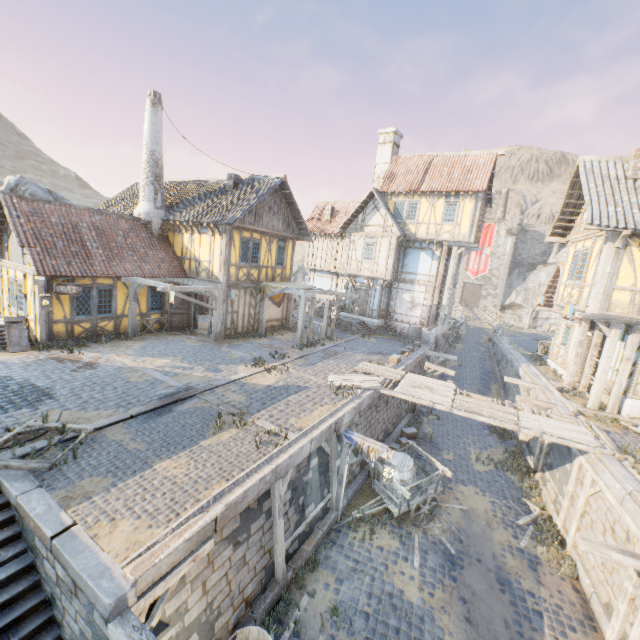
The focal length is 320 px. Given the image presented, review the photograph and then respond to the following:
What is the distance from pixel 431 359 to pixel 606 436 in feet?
30.7

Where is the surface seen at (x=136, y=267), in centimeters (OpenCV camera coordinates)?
(-883, -253, 1539)

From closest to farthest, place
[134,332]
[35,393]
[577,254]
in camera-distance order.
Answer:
[35,393] → [577,254] → [134,332]

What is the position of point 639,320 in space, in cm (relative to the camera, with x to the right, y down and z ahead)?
(1143, 2, 1145)

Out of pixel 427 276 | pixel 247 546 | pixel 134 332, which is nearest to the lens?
pixel 247 546

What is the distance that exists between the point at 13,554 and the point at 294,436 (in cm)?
560

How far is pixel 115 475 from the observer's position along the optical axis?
6484 mm

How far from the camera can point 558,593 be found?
28.3 ft

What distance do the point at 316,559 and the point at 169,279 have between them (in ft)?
43.5

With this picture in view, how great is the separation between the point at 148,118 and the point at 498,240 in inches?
1965

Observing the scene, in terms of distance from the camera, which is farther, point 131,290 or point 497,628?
point 131,290

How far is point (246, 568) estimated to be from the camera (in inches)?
269

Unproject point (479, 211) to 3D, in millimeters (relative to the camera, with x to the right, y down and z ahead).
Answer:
(9922, -6749, 19906)

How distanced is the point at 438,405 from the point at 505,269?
47341 millimetres

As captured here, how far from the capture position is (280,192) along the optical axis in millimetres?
18062

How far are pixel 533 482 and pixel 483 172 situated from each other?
17.4m

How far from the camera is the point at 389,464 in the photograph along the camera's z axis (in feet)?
30.1

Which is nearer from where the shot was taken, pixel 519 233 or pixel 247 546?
pixel 247 546

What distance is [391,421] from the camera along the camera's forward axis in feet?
49.7

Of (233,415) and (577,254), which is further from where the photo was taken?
(577,254)

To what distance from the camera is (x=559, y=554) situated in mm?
9906

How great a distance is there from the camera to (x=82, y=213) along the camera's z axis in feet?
47.8

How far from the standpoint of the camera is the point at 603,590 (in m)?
8.19
